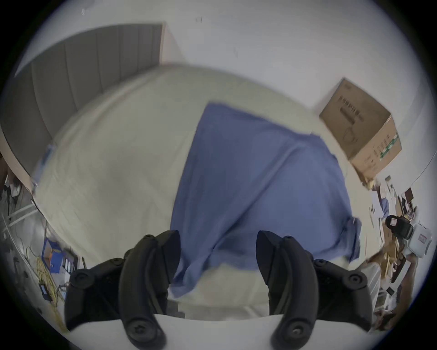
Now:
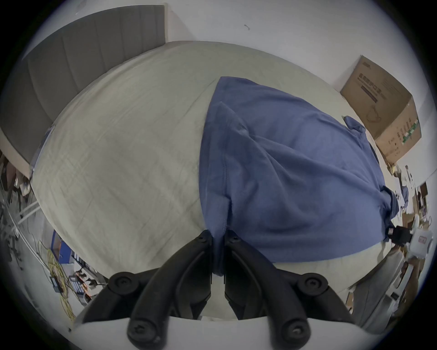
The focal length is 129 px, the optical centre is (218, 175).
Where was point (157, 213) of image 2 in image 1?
[153, 235]
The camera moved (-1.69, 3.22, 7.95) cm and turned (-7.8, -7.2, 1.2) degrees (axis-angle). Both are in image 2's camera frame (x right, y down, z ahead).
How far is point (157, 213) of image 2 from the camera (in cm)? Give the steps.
In image 1: (153, 235)
Lens distortion: too large to triangulate
Estimated depth ≈ 10.8 cm
